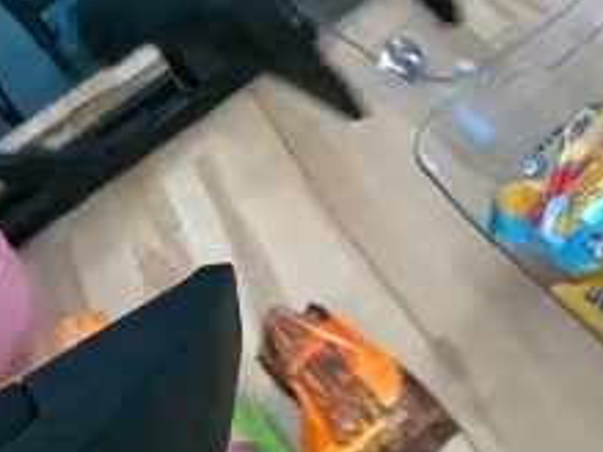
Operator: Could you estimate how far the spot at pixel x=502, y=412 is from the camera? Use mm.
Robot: 458
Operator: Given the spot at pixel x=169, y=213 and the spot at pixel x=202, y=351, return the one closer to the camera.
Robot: spot at pixel x=202, y=351
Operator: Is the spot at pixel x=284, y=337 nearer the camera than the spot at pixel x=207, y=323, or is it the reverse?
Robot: spot at pixel x=207, y=323
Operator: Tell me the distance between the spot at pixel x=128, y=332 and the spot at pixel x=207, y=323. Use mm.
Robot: 8
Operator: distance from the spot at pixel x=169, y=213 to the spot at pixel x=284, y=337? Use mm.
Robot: 224
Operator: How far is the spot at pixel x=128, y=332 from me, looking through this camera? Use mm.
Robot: 89
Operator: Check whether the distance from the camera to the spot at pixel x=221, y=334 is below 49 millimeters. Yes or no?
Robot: No.
